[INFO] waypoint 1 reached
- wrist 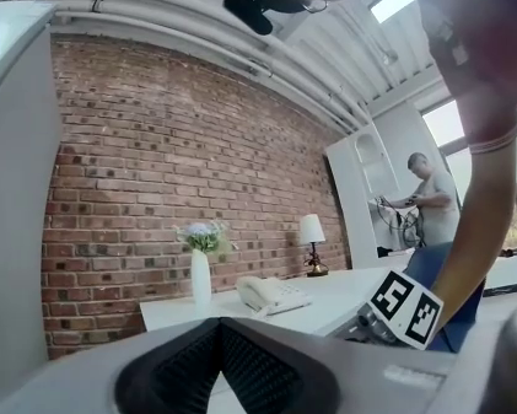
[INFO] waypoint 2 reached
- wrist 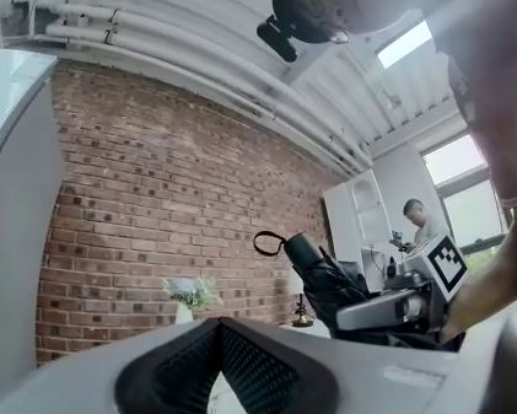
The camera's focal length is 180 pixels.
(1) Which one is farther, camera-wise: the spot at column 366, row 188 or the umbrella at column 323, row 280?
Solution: the spot at column 366, row 188
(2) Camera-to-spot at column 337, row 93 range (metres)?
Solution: 1.951m
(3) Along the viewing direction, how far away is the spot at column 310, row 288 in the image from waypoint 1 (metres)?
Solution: 0.724m
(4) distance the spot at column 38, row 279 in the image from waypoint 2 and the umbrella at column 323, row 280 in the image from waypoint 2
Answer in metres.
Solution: 0.955m
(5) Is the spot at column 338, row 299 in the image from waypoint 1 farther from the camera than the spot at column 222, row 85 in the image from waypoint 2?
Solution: no
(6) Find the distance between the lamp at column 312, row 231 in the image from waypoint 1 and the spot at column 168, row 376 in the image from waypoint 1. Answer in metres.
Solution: 1.131m
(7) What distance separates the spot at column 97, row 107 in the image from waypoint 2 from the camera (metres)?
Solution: 0.788m
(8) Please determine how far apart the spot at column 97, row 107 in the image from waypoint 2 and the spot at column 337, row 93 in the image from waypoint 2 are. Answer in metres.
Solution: 2.237m
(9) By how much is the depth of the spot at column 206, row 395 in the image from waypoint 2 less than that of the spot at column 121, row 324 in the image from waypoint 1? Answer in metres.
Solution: 0.426m
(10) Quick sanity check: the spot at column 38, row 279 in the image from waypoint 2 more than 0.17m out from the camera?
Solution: yes
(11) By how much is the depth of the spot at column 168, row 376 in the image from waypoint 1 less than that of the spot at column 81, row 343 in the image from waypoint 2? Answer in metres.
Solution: 0.347m
